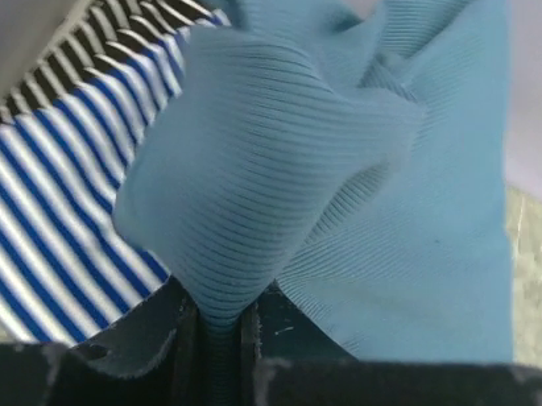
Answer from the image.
From the lens, the surface at (289, 248) is about 105 mm away.
Of the surface at (305, 136) and the surface at (536, 44), the camera is closer to the surface at (305, 136).
The surface at (524, 119) lies at a distance from the surface at (536, 44) of about 59 mm.
When the surface at (524, 119) and the surface at (321, 293) are compared by camera distance, the farther is the surface at (524, 119).
The depth of the surface at (11, 30) is 263 mm.
